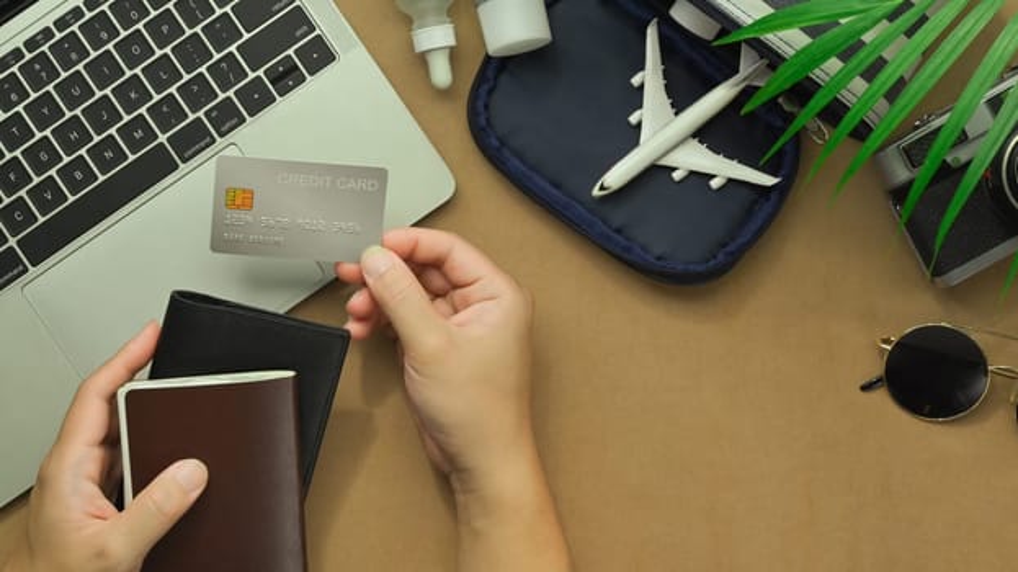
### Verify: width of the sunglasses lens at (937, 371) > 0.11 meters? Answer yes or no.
no

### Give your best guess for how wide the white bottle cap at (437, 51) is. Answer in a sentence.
The real width of the white bottle cap at (437, 51) is roughly 0.021 meters.

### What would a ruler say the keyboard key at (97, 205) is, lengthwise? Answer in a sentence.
Lengthwise, the keyboard key at (97, 205) comes in at around 0.091 meters.

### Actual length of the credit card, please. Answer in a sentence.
In real life, the credit card is about 0.087 meters long.

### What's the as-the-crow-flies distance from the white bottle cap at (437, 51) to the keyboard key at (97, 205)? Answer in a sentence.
The Euclidean distance from the white bottle cap at (437, 51) to the keyboard key at (97, 205) measures 0.194 meters.

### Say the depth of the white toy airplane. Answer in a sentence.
Measured from the camera, the white toy airplane is 0.747 meters away.

